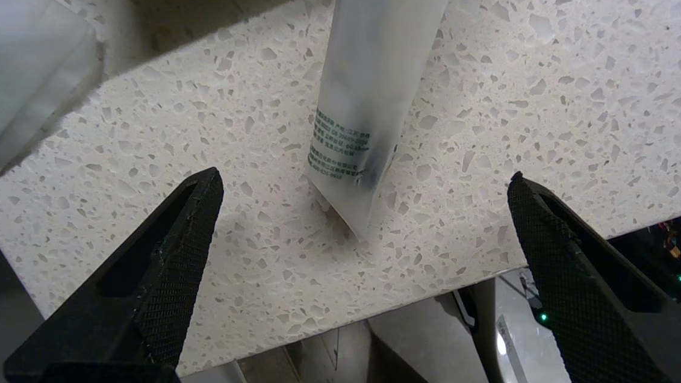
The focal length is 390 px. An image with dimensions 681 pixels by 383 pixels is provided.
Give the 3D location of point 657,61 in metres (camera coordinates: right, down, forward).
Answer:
(0.106, -0.044, 0.134)

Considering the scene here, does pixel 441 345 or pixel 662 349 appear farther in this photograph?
pixel 441 345

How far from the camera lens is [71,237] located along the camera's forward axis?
6.04 inches

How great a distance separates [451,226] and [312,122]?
2.56 inches

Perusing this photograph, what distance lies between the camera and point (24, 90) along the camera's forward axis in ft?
0.426

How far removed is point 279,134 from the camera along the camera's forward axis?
143 millimetres

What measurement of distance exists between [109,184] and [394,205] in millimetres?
109

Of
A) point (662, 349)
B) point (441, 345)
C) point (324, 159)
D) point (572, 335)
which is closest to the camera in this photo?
point (662, 349)

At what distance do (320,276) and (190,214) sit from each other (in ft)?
0.239

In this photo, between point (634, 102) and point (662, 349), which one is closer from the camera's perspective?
point (662, 349)

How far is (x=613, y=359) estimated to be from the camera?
70 mm

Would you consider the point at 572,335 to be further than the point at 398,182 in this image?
No

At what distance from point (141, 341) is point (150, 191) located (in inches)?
3.63

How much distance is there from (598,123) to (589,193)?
0.025 metres

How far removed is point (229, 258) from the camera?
0.506 ft

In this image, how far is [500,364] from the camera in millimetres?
798

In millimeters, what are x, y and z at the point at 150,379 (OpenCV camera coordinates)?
(-30, 29, 59)

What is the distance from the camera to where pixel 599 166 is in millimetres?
143

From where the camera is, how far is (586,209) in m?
0.147

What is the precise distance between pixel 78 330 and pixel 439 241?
4.72 inches

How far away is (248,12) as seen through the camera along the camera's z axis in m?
0.135

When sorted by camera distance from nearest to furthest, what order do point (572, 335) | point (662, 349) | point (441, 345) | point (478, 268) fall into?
point (662, 349) < point (572, 335) < point (478, 268) < point (441, 345)

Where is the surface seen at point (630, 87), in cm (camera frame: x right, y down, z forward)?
(9.9, -3.6, 13.6)
